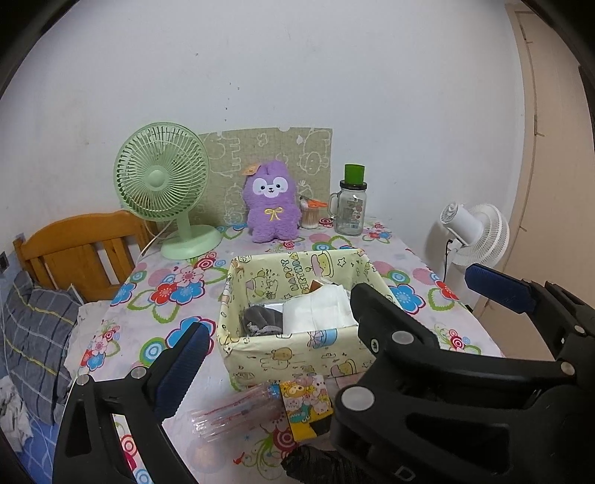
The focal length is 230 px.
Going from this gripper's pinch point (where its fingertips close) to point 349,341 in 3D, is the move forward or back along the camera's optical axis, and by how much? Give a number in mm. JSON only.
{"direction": "forward", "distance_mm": 82}

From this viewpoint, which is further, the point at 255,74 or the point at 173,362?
the point at 255,74

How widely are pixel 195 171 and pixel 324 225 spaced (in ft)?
1.270

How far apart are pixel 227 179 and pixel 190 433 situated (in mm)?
607

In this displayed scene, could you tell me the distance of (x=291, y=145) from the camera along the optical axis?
58.8 centimetres

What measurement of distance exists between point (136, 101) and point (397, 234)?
0.992m

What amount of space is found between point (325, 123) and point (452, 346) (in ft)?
2.032

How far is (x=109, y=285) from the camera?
0.664 meters

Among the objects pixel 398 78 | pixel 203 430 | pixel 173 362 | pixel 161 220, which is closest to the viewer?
pixel 173 362

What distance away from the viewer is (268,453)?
174 millimetres

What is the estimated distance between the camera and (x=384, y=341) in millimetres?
67

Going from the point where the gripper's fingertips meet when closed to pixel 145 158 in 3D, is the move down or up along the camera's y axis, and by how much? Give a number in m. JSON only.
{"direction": "up", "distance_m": 0.230}

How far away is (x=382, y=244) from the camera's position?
1.836ft

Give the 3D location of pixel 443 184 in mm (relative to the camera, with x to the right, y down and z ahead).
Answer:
(553, -293, 721)

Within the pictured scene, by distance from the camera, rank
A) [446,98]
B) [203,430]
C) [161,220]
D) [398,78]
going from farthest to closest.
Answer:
[446,98] → [398,78] → [161,220] → [203,430]

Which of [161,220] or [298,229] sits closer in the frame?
[161,220]

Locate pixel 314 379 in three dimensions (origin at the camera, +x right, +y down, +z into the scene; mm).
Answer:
(16, 135, 234)

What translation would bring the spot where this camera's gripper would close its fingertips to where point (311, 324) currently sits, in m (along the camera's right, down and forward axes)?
(0.013, 0.040, 0.131)

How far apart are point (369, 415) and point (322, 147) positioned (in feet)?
2.198

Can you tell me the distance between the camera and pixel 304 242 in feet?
1.854

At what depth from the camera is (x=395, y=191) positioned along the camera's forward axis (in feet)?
2.333

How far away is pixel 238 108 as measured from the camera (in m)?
0.504

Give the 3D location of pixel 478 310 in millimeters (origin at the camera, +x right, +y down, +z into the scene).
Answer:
(1123, 315, 1096)

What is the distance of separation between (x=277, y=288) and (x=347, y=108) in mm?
554

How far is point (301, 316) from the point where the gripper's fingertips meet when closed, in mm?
147

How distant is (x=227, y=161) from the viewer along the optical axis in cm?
57.8

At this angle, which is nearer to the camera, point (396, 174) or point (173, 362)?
point (173, 362)
